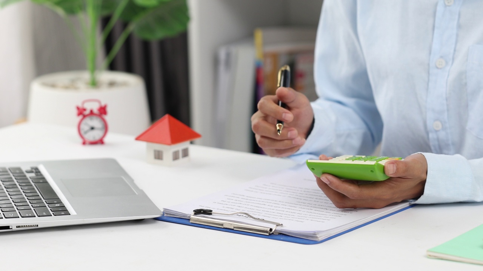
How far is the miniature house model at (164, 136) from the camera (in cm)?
215.9
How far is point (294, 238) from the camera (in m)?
1.81
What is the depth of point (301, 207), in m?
1.88
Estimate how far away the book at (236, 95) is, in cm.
324.3
